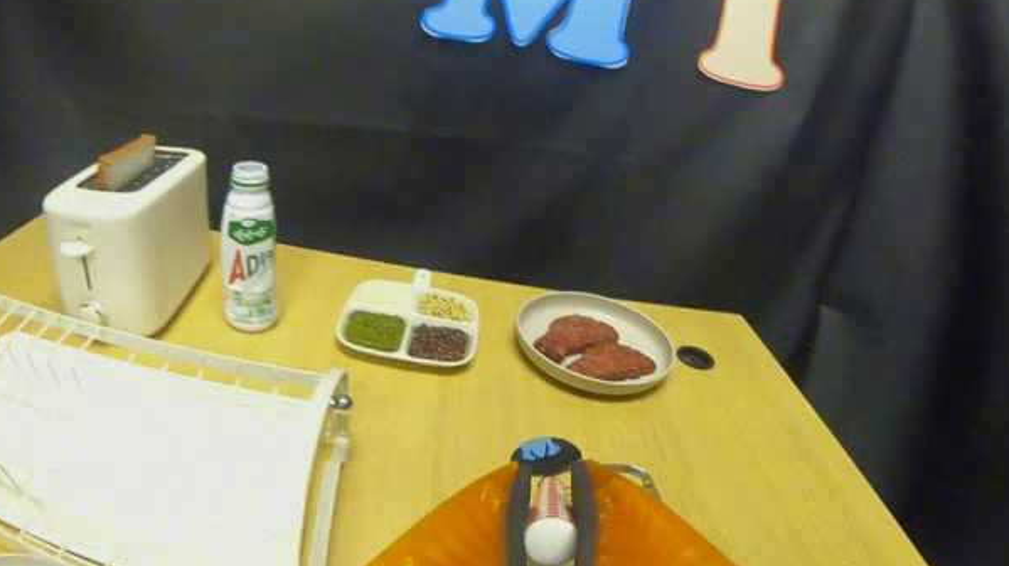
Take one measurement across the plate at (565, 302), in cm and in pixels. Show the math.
Actual size ≈ 19.4 cm
Opposite edges: (518, 319), (671, 370)
Apparent size = sqrt((671 - 518)^2 + (370 - 319)^2) = 161 px
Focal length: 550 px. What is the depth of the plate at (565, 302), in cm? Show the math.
Distance from the camera = focal length * actual size / apparent size = 550 * 19.4 / 161 = 66.3 cm
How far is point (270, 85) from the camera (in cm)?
73.5
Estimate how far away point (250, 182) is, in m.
0.455
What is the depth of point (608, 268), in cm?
98.1
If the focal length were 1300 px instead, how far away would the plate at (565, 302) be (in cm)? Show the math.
Distance from the camera = focal length * actual size / apparent size = 1300 * 19.4 / 161 = 156.6 cm
